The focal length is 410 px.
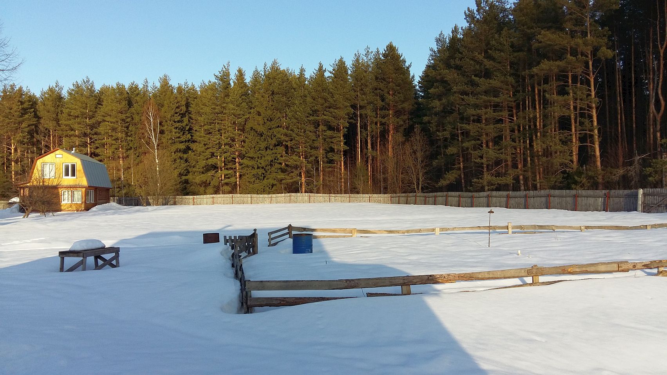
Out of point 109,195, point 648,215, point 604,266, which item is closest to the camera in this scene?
point 604,266

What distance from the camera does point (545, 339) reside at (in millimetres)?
6211

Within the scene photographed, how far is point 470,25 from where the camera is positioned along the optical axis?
4478 cm

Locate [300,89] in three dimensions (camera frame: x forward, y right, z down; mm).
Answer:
(56875, -4490, -13551)

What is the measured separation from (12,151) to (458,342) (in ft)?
257

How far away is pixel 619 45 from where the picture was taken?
138ft

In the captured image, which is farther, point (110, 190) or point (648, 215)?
point (110, 190)

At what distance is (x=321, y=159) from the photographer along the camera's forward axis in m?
55.8

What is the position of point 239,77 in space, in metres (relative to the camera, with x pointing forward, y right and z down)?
(60.81, -13.94, -16.28)

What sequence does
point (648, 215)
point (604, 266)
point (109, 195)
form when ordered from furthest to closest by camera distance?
point (109, 195) → point (648, 215) → point (604, 266)

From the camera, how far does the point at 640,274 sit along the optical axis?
10320 mm

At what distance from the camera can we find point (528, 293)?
28.2ft

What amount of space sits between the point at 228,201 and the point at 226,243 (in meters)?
36.7

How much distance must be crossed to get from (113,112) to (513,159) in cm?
5525

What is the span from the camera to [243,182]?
58469 mm

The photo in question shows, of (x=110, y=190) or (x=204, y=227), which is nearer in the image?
(x=204, y=227)

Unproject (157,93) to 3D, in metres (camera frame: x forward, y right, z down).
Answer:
(67.56, -28.92, -15.45)

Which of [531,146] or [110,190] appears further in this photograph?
[110,190]

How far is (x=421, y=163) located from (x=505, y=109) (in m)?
13.4

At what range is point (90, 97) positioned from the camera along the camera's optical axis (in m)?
65.3

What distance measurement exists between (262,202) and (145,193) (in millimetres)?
14855

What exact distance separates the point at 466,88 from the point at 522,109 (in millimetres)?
7215

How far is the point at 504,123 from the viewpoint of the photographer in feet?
138
